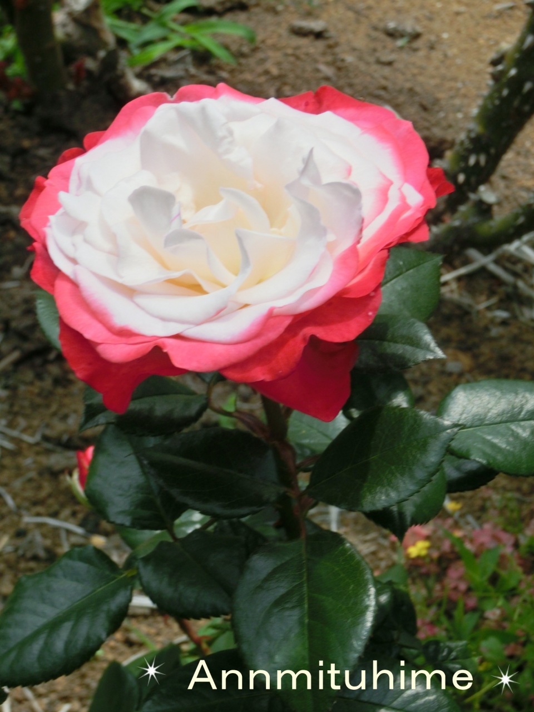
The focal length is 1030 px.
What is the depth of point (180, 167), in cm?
28.7
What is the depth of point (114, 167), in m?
0.288
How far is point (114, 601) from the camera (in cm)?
33.7
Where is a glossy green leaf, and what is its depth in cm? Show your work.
Position in the image: (380, 458)
Opposite edges: (309, 494), (450, 424)
Size in the image = √((450 − 309)² + (494 − 424)²) = 157 px
Real size ≈ 4.6 cm
Depth = focal length × real size ÷ size in the image = 1030 × 4.6 ÷ 157 = 30.2 cm
